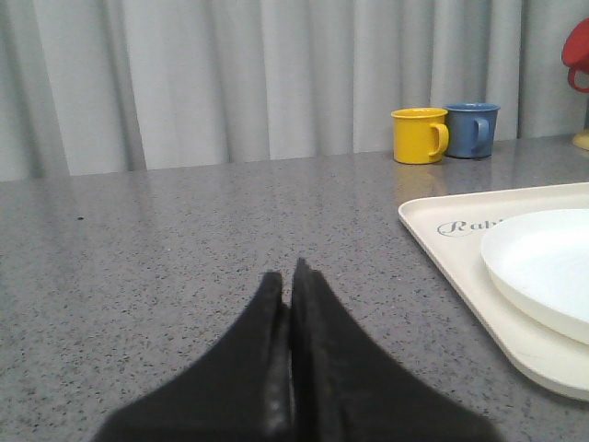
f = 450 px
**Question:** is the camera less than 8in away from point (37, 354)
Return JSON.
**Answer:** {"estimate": false}

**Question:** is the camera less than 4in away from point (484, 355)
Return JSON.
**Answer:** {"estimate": false}

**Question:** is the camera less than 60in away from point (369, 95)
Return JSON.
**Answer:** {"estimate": true}

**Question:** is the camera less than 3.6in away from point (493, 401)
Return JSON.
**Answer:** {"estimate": false}

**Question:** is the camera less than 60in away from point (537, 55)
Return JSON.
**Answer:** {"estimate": true}

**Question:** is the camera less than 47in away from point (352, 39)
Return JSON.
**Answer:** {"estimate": true}

